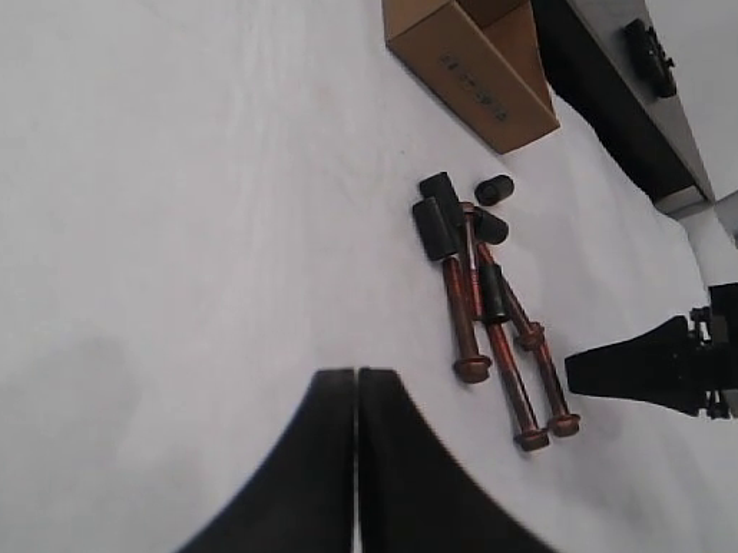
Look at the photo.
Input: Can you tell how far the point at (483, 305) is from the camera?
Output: 40.8 centimetres
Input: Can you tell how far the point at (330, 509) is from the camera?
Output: 7.7 centimetres
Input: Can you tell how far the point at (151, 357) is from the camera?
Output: 22.3 centimetres
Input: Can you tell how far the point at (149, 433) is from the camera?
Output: 21.3 centimetres
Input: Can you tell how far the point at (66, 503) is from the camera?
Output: 18.7 centimetres
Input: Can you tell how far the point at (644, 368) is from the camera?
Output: 39.7 centimetres
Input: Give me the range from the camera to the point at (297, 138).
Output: 32.8 centimetres
